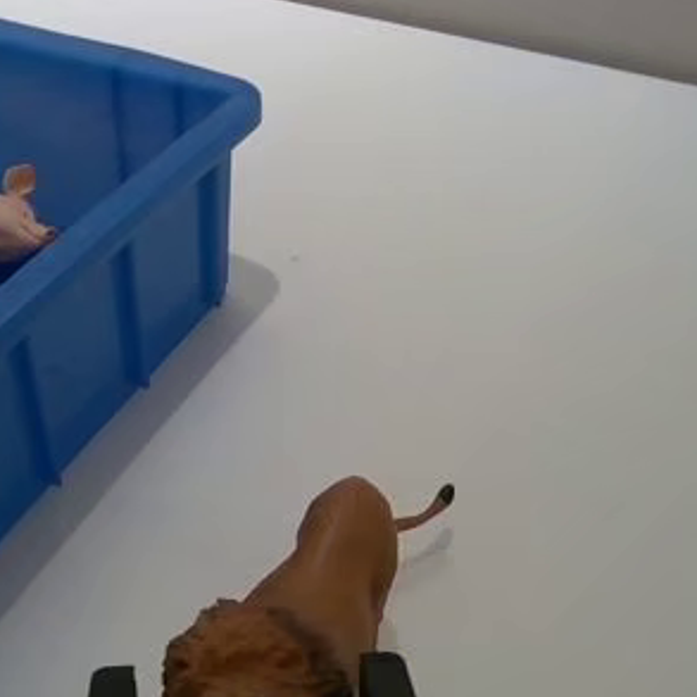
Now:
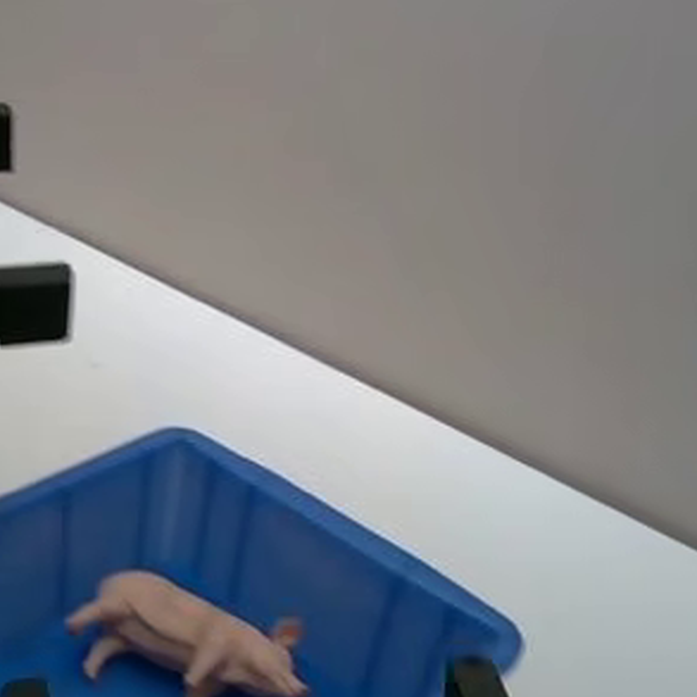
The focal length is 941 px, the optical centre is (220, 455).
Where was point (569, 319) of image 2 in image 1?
out of view
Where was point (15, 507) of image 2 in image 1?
out of view
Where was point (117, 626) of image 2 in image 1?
out of view
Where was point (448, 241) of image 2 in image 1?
out of view
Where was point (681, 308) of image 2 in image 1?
out of view
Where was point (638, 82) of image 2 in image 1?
out of view
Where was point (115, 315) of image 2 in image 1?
out of view
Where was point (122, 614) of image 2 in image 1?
out of view
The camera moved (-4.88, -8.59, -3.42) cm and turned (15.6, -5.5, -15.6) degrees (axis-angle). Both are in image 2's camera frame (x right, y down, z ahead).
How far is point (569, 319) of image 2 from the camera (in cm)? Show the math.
Same point in image 1: out of view, so can't triangulate
Depth ~ 53.8 cm
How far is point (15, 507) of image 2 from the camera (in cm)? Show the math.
Same point in image 1: out of view, so can't triangulate
Depth ~ 35.3 cm
